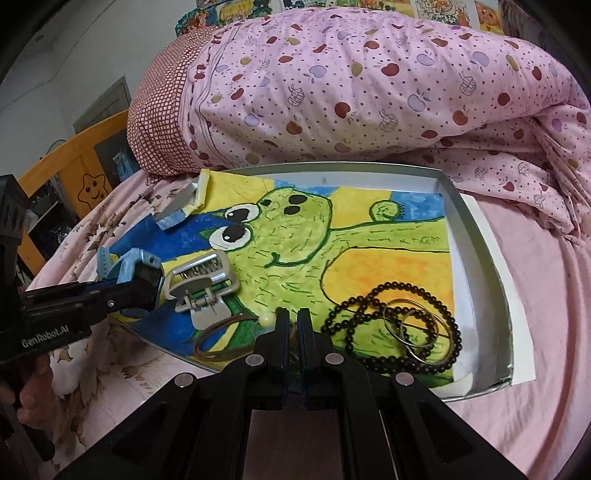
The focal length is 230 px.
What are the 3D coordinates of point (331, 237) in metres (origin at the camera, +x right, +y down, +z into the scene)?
(0.038, -0.019, 0.216)

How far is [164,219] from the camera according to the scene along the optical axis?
0.850ft

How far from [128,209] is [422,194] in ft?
1.560

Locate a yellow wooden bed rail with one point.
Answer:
(85,162)

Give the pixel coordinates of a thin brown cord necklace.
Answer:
(218,332)

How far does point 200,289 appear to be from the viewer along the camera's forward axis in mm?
162

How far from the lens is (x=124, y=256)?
0.146m

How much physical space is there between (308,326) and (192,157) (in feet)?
1.161

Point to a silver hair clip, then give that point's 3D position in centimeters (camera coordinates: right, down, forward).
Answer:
(201, 285), at (-6.8, 2.2, 16.1)

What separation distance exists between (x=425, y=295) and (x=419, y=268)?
30 millimetres

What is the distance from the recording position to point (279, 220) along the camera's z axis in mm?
250

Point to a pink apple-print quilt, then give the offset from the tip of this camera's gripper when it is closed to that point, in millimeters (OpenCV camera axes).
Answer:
(369, 85), offset (79, -213, 45)

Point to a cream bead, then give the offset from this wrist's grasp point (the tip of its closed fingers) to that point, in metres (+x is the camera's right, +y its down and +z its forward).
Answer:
(267, 320), offset (-0.017, 0.005, 0.014)

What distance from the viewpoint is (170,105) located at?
282mm

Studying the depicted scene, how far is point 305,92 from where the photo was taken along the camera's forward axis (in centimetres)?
20.5

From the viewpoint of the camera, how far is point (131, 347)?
0.161m

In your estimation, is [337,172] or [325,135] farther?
[337,172]

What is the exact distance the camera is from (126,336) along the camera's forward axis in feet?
0.560

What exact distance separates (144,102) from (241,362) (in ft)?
1.633

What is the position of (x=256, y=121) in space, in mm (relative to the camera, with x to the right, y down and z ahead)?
(-44, -170, 247)

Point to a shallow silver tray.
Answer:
(476, 236)

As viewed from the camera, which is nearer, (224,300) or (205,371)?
(205,371)
